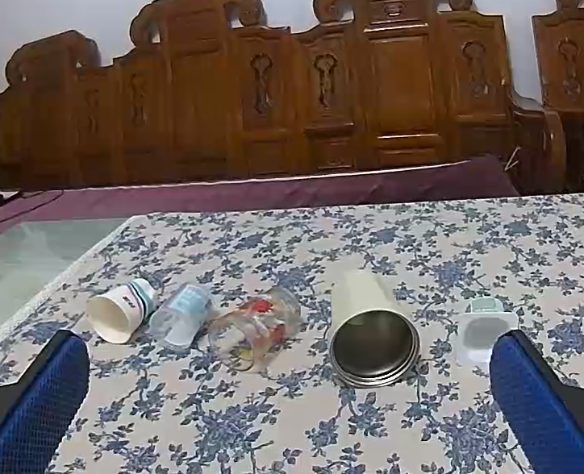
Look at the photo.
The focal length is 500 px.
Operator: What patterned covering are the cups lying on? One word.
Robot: Tablecloth
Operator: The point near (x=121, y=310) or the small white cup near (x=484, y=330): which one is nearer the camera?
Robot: small white cup
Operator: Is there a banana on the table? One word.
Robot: No
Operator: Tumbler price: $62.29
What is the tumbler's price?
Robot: $62.29
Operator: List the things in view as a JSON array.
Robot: ["white cup with printed bands", "clear plastic cup with blue print", "clear cup with red pattern", "cream tumbler", "small white square-rimmed container", "floral tablecloth", "carved wooden furniture", "blue gripper fingers"]
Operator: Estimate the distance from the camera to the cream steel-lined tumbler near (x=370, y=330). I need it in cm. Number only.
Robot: 51.0
